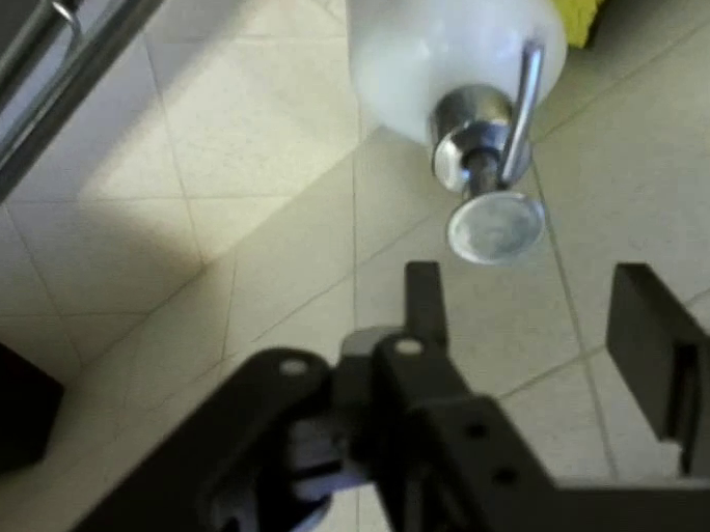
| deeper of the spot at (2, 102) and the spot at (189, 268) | The spot at (189, 268) |
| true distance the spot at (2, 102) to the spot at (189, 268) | 18 centimeters |
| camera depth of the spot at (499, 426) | 10 centimeters |
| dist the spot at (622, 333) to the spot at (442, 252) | 19 centimeters |
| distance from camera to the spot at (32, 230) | 49 centimeters |
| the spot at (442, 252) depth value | 34 centimeters |
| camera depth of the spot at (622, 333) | 16 centimeters |
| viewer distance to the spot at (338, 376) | 13 centimeters |
